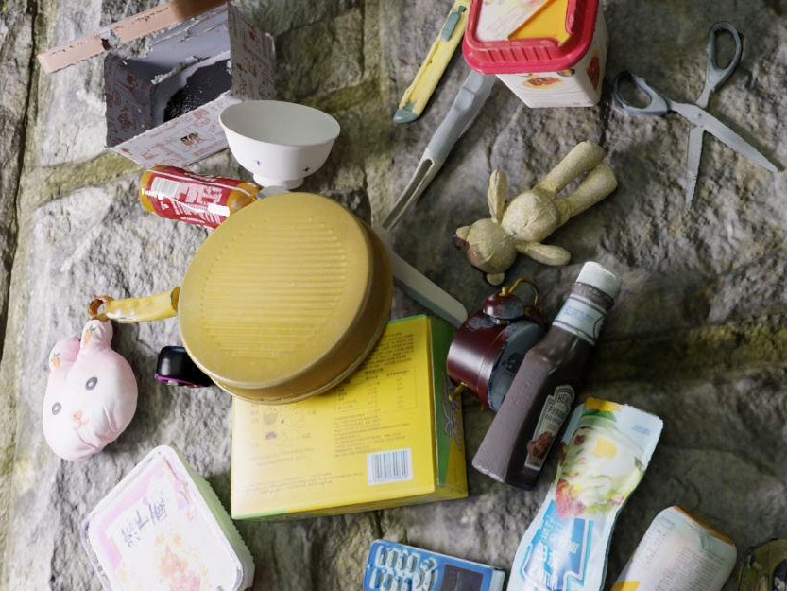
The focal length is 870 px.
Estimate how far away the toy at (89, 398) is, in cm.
93.0
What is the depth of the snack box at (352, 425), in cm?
78.6
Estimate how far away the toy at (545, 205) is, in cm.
77.5
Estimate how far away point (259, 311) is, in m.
0.774
